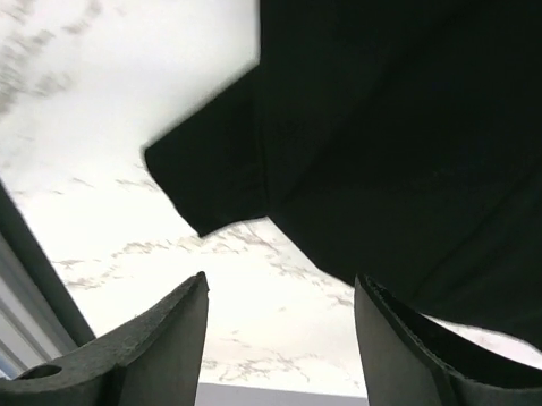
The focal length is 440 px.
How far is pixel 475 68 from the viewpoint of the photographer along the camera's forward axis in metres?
0.144

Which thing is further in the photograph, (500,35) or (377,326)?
(500,35)

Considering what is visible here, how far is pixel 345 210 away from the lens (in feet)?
0.640

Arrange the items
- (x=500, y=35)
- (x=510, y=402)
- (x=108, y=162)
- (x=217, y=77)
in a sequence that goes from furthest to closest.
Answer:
(x=108, y=162) > (x=217, y=77) > (x=500, y=35) > (x=510, y=402)

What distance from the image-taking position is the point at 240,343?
30.6cm

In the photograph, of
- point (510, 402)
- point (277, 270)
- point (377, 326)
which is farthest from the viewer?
point (277, 270)

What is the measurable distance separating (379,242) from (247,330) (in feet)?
0.413

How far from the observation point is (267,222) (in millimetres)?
213

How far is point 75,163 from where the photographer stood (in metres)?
0.198

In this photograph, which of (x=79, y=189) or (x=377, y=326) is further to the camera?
(x=79, y=189)

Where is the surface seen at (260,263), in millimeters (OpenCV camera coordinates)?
(-6, 33, 237)

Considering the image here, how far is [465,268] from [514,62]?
10.7cm

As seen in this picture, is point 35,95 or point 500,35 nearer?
point 500,35

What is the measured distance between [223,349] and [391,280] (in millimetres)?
147

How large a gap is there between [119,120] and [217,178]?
0.146ft

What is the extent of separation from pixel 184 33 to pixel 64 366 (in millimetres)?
112

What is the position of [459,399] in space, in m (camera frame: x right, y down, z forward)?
(0.026, 0.027, 0.059)

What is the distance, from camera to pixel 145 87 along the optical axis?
167 mm

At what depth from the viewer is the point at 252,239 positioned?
0.223m

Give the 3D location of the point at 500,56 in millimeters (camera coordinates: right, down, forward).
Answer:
(73, -47, 140)

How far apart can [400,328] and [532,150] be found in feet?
0.356

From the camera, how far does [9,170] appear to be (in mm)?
206

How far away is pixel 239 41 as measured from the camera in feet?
0.490
